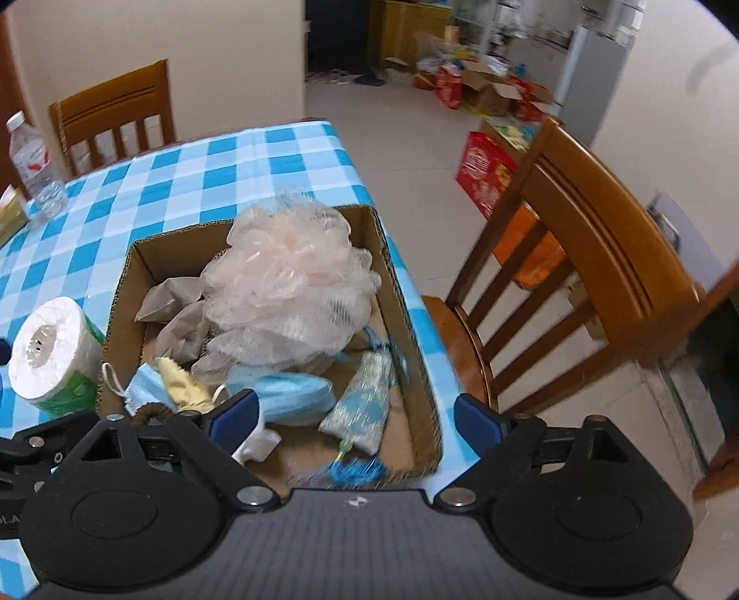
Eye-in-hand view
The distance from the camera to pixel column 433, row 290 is 1.39 metres.
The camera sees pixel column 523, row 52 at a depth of 3.05 metres.
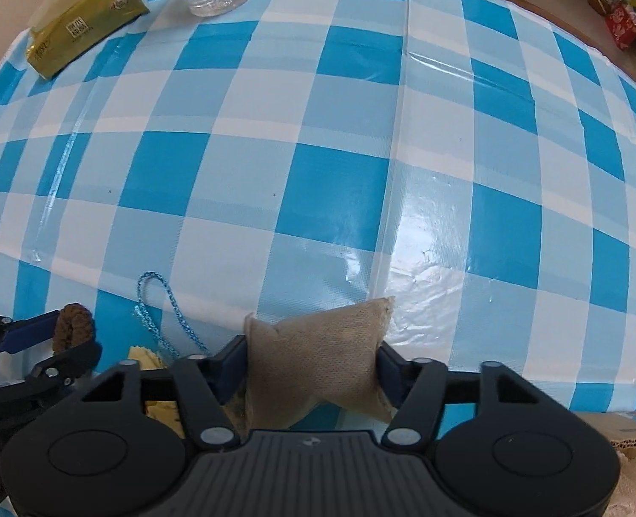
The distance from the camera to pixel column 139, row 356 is 0.16 metres.
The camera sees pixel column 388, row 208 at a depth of 0.18 metres.
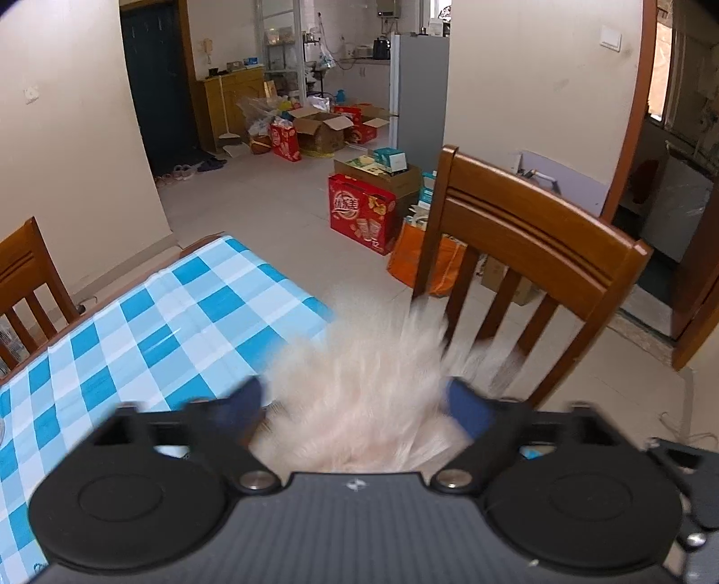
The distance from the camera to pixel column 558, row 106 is 1.05 metres.
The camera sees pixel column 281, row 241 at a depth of 1.92 metres.
